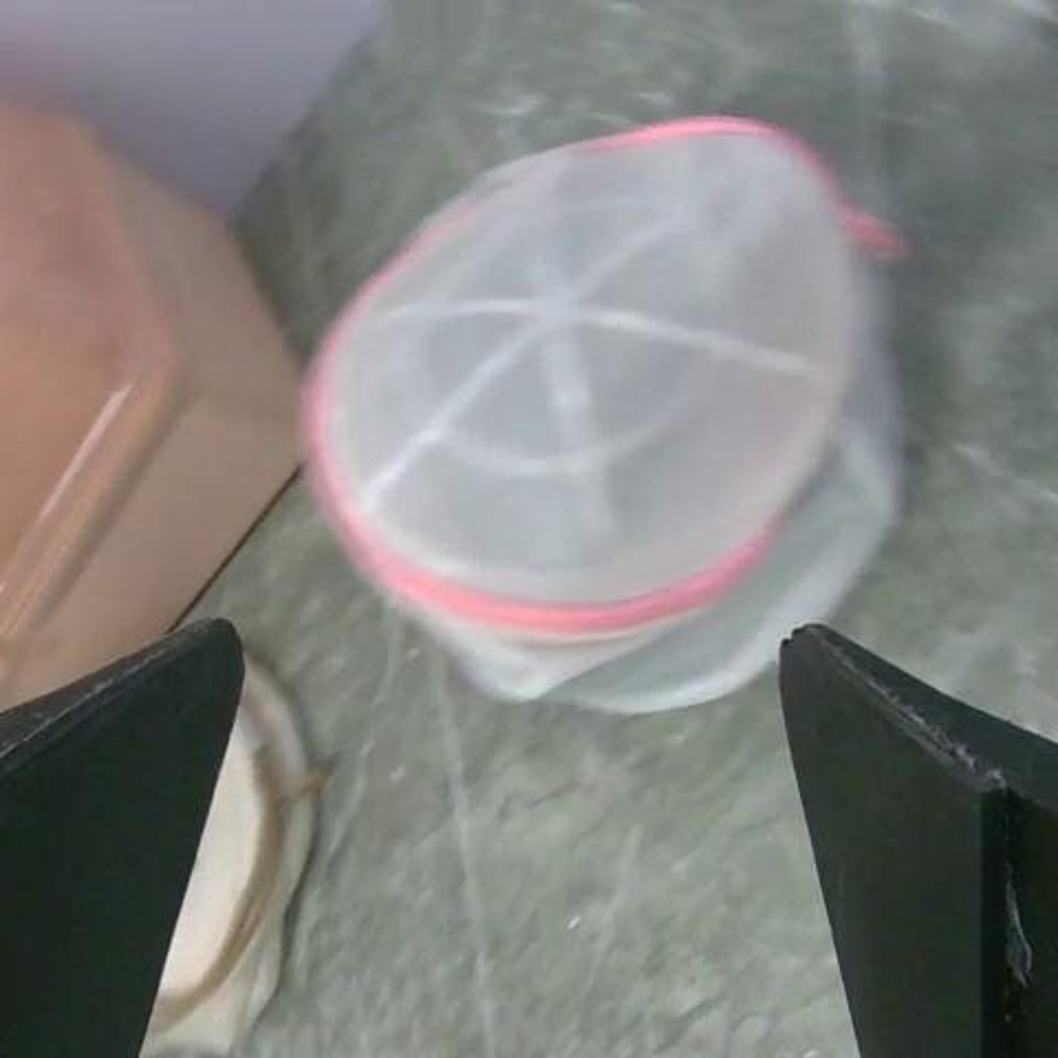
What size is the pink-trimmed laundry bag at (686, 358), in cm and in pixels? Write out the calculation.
True size ≈ 15.8 cm
Opposite edges: (421, 624), (843, 202)
Apparent size = sqrt((843 - 421)^2 + (624 - 202)^2) = 597 px
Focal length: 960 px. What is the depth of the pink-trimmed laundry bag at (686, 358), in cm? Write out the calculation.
Depth = focal length * true size / apparent size = 960 * 15.8 / 597 = 25.4 cm
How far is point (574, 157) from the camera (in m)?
0.291
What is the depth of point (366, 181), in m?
0.515
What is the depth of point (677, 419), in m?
0.238
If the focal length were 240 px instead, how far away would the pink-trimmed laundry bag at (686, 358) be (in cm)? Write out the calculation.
Depth = focal length * true size / apparent size = 240 * 15.8 / 597 = 6.4 cm
